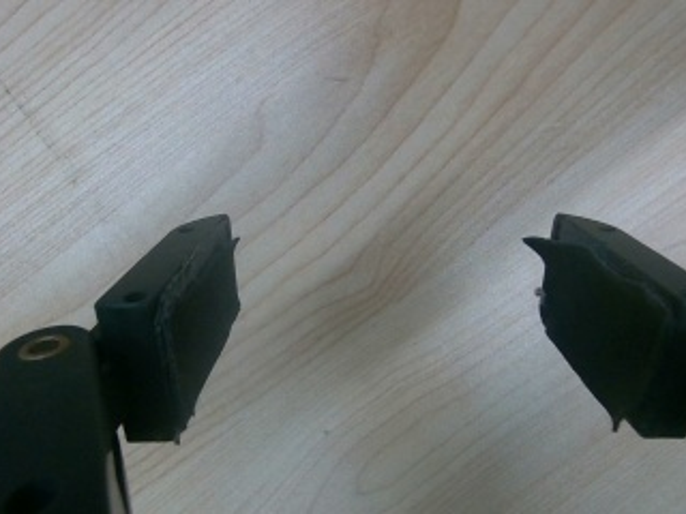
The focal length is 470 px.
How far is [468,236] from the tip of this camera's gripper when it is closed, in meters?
0.07

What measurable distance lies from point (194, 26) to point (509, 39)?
0.370 ft

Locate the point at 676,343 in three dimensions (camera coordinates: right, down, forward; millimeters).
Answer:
(52, 14, 70)

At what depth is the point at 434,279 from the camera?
162mm

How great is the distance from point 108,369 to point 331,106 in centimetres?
12.0

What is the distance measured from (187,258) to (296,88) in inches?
3.90

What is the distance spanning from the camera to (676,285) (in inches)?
2.85

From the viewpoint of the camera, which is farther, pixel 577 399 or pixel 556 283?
pixel 577 399

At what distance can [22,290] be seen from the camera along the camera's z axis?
17.0 cm

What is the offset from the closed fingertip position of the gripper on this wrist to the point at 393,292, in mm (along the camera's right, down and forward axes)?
(9, 17, 55)

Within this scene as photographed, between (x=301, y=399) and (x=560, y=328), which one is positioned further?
(x=301, y=399)

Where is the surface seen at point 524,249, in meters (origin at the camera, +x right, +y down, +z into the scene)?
(0.063, -0.003, 0.160)

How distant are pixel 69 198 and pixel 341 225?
98 mm

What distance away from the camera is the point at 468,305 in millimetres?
161

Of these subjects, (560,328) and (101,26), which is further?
(101,26)

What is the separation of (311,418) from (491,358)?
0.07m

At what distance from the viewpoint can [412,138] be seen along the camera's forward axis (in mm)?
163

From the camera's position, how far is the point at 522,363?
16.0 cm

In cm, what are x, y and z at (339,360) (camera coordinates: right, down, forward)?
(-0.1, 3.6, 16.3)

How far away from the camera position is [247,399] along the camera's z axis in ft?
0.54

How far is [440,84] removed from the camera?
0.16 meters

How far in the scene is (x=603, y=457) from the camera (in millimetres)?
157

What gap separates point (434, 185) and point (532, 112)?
0.04m

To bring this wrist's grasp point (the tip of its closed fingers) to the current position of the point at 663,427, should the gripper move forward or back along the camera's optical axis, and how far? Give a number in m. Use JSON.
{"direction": "back", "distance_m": 0.032}

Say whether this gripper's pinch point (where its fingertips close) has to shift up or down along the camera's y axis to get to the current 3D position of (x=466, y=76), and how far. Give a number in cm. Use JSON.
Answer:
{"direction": "up", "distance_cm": 6.0}
